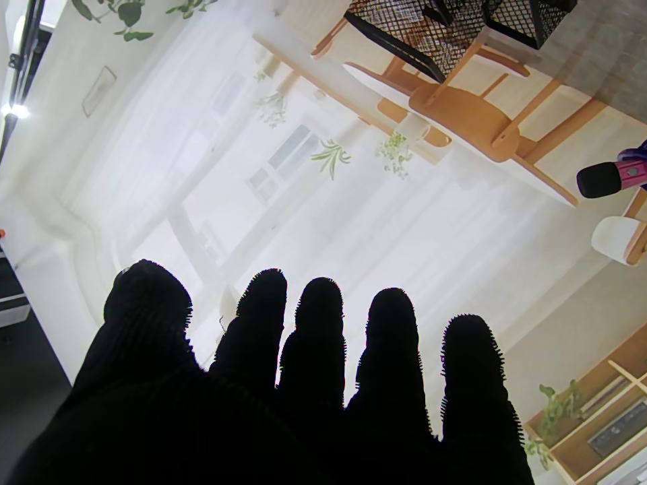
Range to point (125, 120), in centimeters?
Somewhere near 88.5 centimeters.
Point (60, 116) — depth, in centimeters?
It's roughly 98.0 centimeters from the lens.
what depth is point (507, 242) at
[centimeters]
Approximately 46.0 centimeters.
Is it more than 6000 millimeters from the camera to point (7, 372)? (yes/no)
no
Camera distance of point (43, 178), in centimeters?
Estimated at 100.0 centimeters.
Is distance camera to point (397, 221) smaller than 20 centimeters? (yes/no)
no
